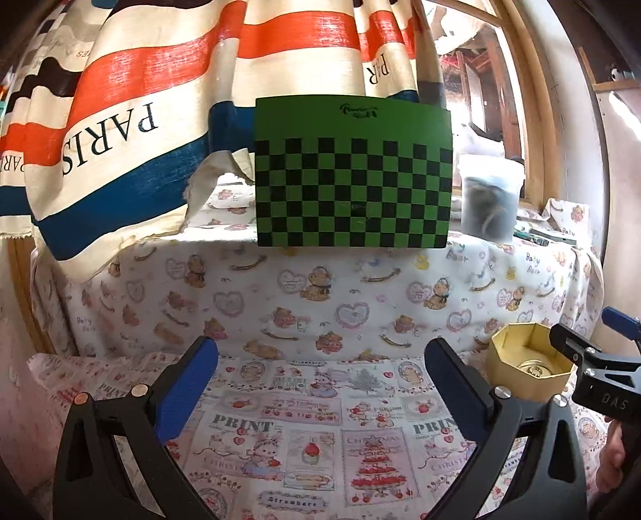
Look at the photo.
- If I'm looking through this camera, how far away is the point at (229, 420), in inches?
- Approximately 6.9 in.
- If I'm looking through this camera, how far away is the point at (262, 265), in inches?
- Approximately 9.3 in.
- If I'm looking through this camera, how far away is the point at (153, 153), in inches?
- Approximately 7.7 in.
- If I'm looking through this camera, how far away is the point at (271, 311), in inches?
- Approximately 9.8 in.
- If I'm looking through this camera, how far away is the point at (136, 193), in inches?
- Approximately 7.7 in.
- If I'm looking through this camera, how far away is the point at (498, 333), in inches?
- Approximately 9.4 in.
